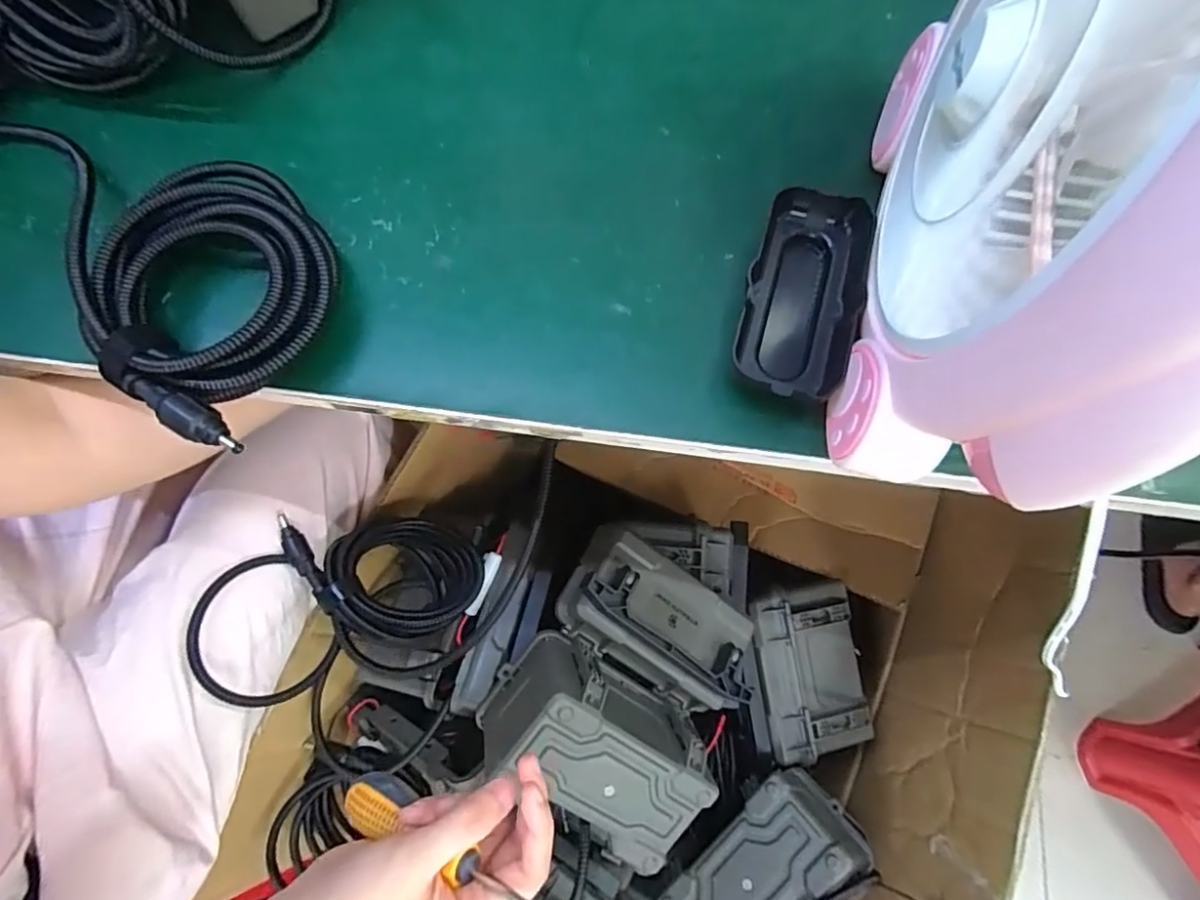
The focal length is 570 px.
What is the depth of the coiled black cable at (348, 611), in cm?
45.8
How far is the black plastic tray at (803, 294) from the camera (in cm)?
28.6
